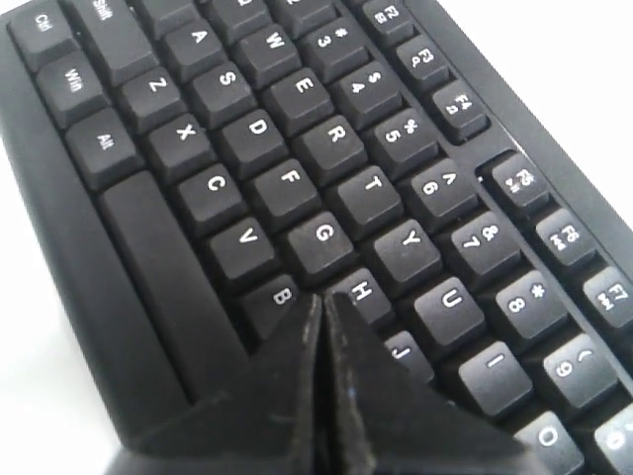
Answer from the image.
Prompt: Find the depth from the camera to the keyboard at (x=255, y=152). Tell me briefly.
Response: The keyboard sits about 0.142 m away.

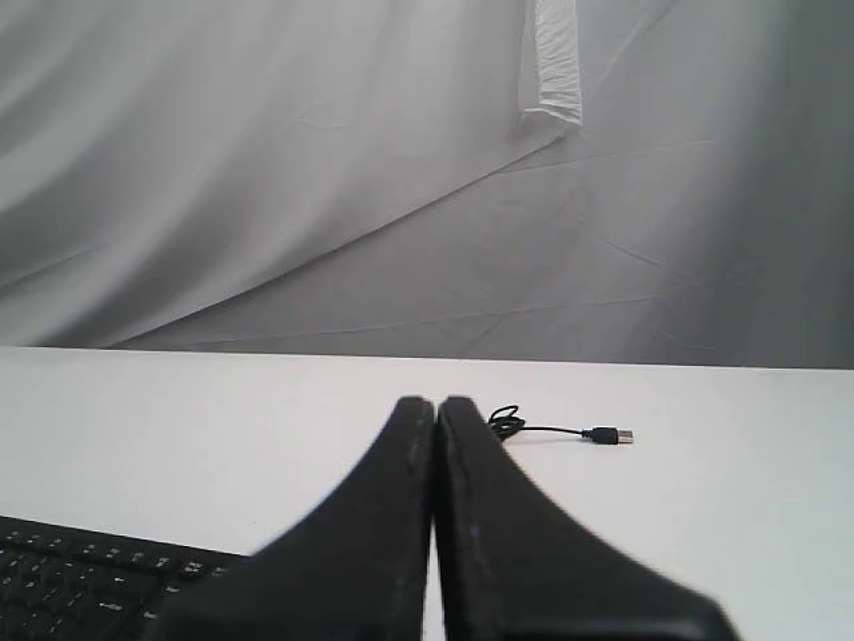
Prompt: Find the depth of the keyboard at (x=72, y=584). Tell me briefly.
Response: The keyboard sits about 0.400 m away.

